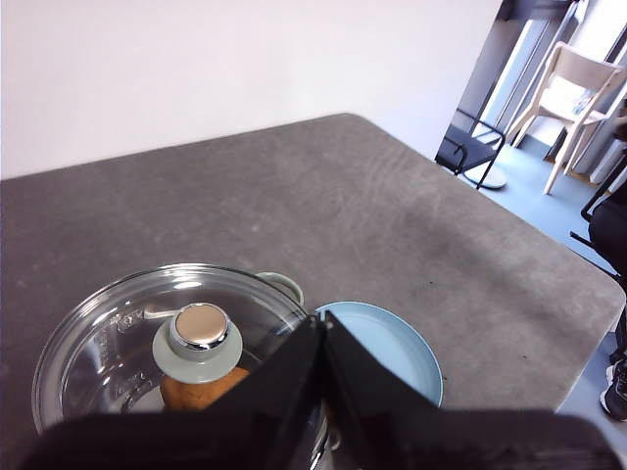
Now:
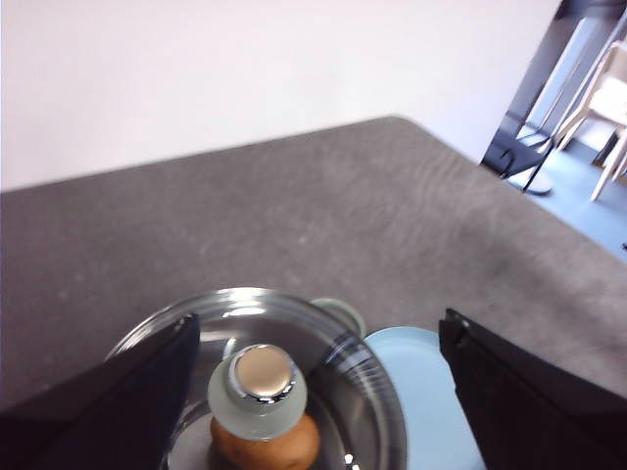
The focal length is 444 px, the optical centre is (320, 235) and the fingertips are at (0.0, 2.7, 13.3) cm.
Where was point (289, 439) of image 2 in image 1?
[227, 384]
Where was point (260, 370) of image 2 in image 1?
[198, 323]
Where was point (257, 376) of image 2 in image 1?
[195, 328]
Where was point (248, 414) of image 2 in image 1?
[189, 363]
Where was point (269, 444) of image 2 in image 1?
[209, 386]
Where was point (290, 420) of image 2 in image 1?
[227, 366]
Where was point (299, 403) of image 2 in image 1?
[235, 352]
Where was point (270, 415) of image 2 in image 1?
[209, 362]
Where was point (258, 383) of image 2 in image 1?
[196, 333]
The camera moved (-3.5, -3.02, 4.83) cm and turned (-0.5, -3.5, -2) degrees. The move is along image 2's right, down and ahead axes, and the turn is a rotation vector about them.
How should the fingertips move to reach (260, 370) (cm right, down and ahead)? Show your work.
Same point in image 1: (198, 323)
Lens distortion: small
Corrected for the turn = (198, 323) rotated by (0.5, 3.5, 2) degrees = (224, 314)
Disparity in y = 314 - 370 = -56 px
Pixels from centre = 314 - 235 = 79 px
Depth = (focal length * move down - pixels from centre * move ahead) / disparity = (444 * (-3.02) - 79 * 4.83) / (-56) = (-1340.88 - 381.57) / (-56) = -1722.45 / (-56) = 30.8 cm
Right of the camera = (x - centre x) * depth / focal length = (260 - 320) * 30.8 / 444 = -4.2 cm
Down from the camera = (y - centre y) * depth / focal length = (370 - 235) * 30.8 / 444 = 9.4 cm
Offset = (right, down, depth) - fingertips = (-4.2, 9.4, 30.8) - (0.0, 2.7, 13.3) = (-4.2, 6.7, 17.5) cm
Between the fingers? no
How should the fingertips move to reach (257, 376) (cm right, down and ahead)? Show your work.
Same point in image 1: (195, 328)
Lens distortion: small
Corrected for the turn = (195, 328) rotated by (0.5, 3.5, 2) degrees = (221, 319)
Disparity in y = 319 - 376 = -57 px
Pixels from centre = 319 - 235 = 84 px
Depth = (focal length * move down - pixels from centre * move ahead) / disparity = (444 * (-3.02) - 84 * 4.83) / (-57) = (-1340.88 - 405.72) / (-57) = -1746.6 / (-57) = 30.6 cm
Right of the camera = (x - centre x) * depth / focal length = (257 - 320) * 30.6 / 444 = -4.3 cm
Down from the camera = (y - centre y) * depth / focal length = (376 - 235) * 30.6 / 444 = 9.7 cm
Offset = (right, down, depth) - fingertips = (-4.3, 9.7, 30.6) - (0.0, 2.7, 13.3) = (-4.3, 7.0, 17.3) cm
Between the fingers? no
